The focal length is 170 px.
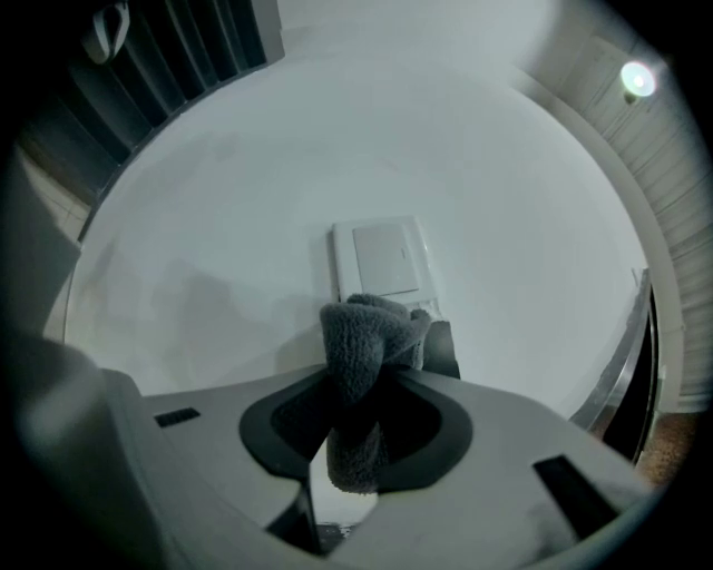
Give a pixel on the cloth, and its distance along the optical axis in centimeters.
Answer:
[362, 357], 8.0 centimeters

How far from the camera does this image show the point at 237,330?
0.353ft

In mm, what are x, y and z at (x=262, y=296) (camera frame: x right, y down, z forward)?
(-73, 13, 116)

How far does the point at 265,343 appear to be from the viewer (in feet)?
0.346

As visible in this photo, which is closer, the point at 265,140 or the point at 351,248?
the point at 351,248

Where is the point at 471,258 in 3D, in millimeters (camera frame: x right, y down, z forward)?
(97, -18, 127)

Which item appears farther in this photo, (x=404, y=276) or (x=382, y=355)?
(x=404, y=276)

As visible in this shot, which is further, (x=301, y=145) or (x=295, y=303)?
(x=301, y=145)

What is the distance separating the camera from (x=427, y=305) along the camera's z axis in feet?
0.370

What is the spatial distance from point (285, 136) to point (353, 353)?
0.944 feet

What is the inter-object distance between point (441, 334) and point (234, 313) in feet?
0.506

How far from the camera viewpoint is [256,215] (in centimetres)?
14.0

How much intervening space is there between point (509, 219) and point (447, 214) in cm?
8.6

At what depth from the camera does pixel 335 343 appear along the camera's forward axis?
8.3 cm

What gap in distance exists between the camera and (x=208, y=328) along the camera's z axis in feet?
0.349

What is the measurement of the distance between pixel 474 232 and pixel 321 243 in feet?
0.457

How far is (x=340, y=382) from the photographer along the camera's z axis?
79 millimetres

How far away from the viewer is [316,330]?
11.0cm

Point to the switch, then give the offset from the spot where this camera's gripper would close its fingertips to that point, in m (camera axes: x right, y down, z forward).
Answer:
(386,262), offset (0.027, -0.066, 0.014)
